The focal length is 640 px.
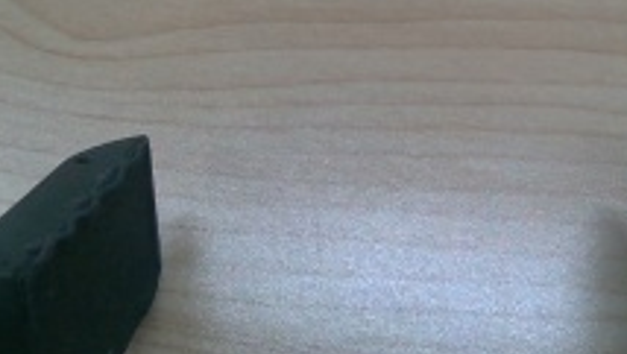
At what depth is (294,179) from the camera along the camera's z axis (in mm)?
112

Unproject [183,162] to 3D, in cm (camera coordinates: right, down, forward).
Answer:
(-2.3, -0.3, 11.5)

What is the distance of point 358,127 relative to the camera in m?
0.116

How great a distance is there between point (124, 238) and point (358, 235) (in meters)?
0.040

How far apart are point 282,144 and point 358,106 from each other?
16 millimetres

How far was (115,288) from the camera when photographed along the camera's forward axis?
0.265ft

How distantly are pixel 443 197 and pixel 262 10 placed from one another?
0.053m

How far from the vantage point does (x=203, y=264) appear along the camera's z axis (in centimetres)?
10.7

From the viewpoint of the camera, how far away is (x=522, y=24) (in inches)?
4.88

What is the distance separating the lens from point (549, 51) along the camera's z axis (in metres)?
0.121

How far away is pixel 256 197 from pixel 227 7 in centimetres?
4.3

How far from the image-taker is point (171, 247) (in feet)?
0.356

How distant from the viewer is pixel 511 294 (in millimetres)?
102

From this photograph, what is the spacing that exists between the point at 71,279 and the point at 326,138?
0.055 meters

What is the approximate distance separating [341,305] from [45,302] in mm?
48

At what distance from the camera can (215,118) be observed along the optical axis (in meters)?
0.118

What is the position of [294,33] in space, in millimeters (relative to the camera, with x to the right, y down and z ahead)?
(-4, -29, 126)

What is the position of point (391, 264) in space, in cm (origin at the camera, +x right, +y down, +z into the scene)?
(1.3, 1.4, 10.5)
